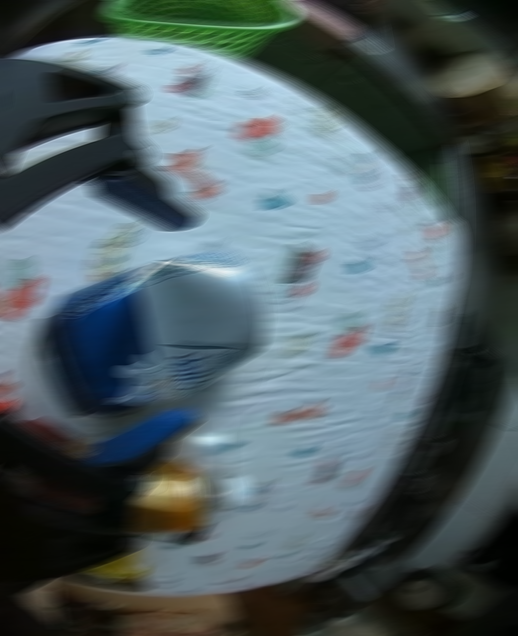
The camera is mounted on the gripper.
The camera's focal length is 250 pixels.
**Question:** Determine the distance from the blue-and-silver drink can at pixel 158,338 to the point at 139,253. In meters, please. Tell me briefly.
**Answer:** Roughly 0.075 metres.

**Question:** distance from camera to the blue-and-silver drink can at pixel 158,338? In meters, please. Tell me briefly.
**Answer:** Close to 0.106 metres.

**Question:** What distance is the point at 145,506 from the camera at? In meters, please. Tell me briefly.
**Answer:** 0.108 metres or so.

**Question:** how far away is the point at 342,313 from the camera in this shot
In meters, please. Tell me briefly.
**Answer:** Maybe 0.221 metres.

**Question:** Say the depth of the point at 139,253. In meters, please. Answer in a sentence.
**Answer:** The camera is 0.147 metres from the point at 139,253.

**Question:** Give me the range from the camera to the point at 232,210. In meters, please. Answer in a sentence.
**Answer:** The camera is 0.167 metres from the point at 232,210.

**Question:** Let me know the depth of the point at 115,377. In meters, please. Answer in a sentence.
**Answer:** The camera is 0.090 metres from the point at 115,377.

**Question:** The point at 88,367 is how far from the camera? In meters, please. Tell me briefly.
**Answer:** 0.081 metres or so.

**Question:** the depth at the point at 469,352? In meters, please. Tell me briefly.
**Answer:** Roughly 0.433 metres from the viewpoint.

